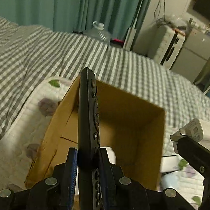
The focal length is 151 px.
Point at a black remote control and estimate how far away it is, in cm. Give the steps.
Pixel: (89, 143)
Endpoints: (77, 150), (99, 150)
Span in pixels = 99 - 77 = 22 px
Actual span ≈ 1.7 cm
Distance = focal length · actual span / span in pixels = 151 · 1.7 / 22 = 11.7 cm
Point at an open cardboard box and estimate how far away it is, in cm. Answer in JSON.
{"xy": [151, 143], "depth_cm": 27.0}
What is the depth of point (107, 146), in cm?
32.2
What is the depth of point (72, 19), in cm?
176.4
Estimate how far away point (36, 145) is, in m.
0.293
